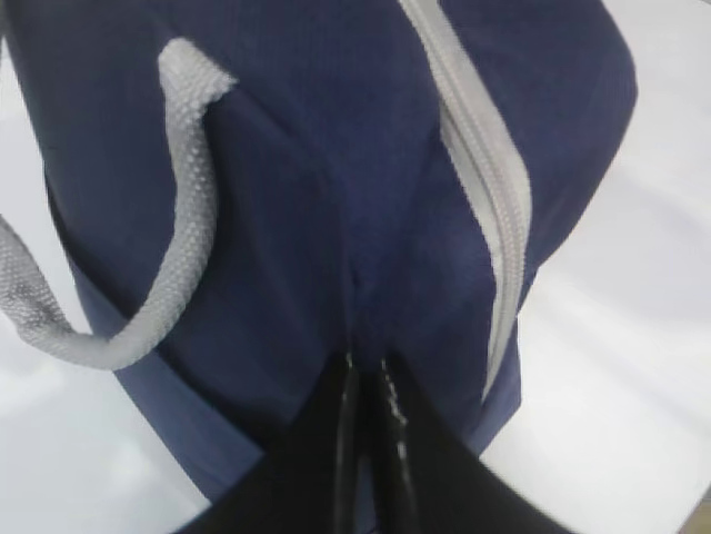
Along the camera's viewing axis, the point at column 684, row 466 is 29.7 centimetres out.
The estimated depth of the point at column 609, row 429 from the camera is 30.7 centimetres.
The distance from the point at column 618, row 478 to the point at column 684, row 466 is 4.0 centimetres.
Of the point at column 391, row 471 and the point at column 518, row 490, the shallower in depth is the point at column 391, row 471.
From where the picture was taken, the point at column 256, row 485 is about 7.1 centimetres away.
The image puts the point at column 618, row 478 at a depth of 28.9 centimetres.
